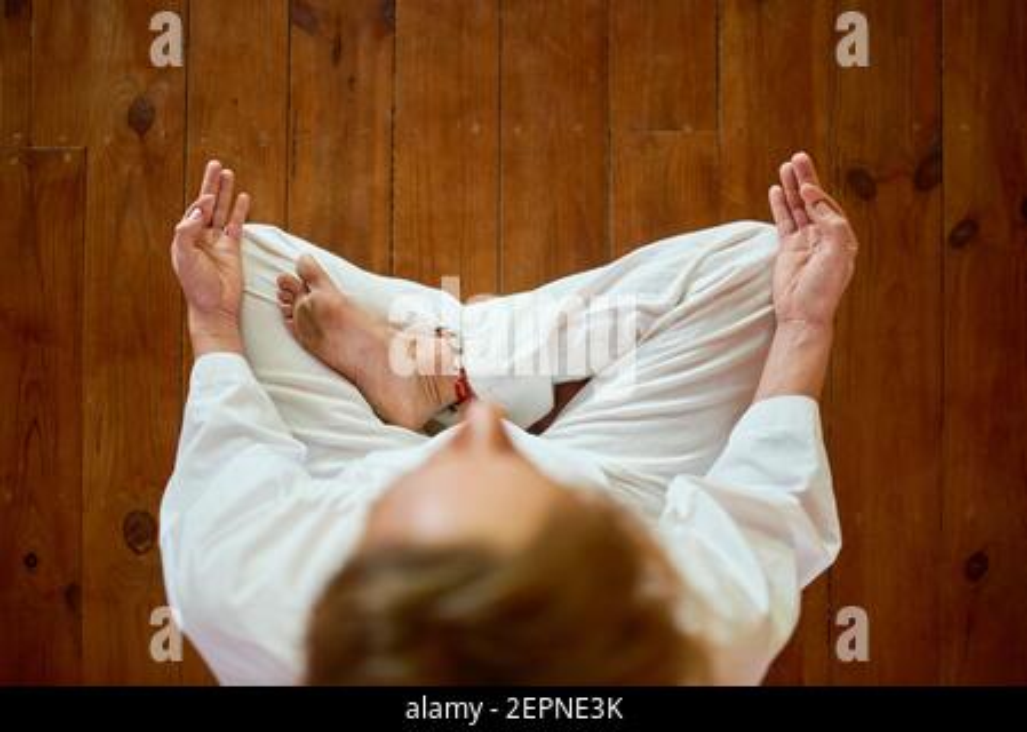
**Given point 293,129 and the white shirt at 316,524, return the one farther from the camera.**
point 293,129

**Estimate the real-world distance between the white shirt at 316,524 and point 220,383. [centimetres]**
around 21 centimetres

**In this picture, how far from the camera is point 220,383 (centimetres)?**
around 160 centimetres

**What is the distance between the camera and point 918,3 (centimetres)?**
around 215 centimetres

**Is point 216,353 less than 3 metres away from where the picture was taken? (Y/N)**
Y

